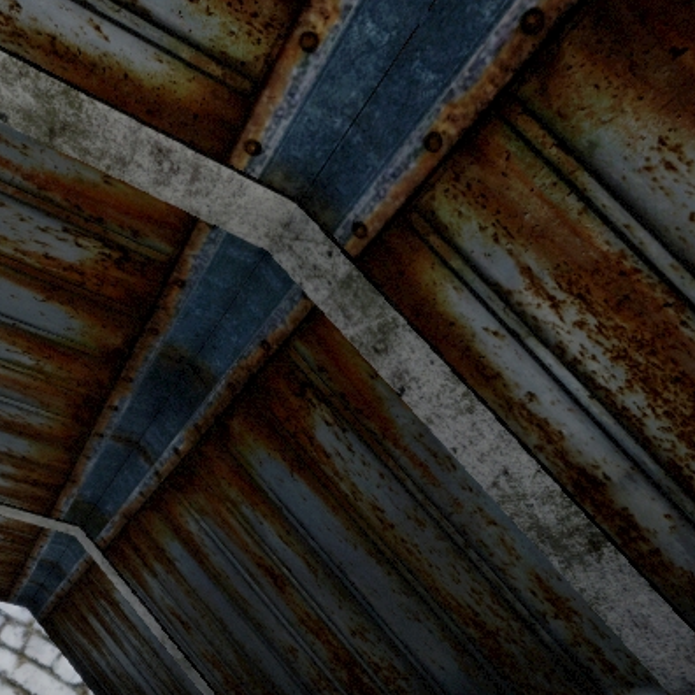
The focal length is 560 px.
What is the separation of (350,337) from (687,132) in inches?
36.4

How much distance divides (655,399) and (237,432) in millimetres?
1481

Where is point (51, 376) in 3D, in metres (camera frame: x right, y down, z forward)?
(-1.34, 0.13, 2.36)

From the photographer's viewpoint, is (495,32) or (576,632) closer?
(495,32)

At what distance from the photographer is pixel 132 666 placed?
4486 mm

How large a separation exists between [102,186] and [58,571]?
4.19m

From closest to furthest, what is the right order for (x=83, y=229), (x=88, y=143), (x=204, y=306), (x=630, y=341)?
(x=630, y=341)
(x=88, y=143)
(x=83, y=229)
(x=204, y=306)

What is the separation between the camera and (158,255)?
1822 mm

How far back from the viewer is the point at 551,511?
164 centimetres

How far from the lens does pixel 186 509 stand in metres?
2.80

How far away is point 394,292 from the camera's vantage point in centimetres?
163

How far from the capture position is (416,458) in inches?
72.6

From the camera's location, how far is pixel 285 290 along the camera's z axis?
6.01 feet

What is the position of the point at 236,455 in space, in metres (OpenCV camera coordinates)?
(-0.49, 0.47, 2.36)

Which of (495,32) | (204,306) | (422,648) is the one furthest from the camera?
(422,648)

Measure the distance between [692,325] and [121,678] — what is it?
18.1 feet

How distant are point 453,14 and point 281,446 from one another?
150cm

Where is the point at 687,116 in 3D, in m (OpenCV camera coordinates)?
(0.61, -0.42, 1.16)

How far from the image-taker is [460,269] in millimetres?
1502

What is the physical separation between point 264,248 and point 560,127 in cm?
87

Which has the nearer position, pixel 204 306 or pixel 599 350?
pixel 599 350

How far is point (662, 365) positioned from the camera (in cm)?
136
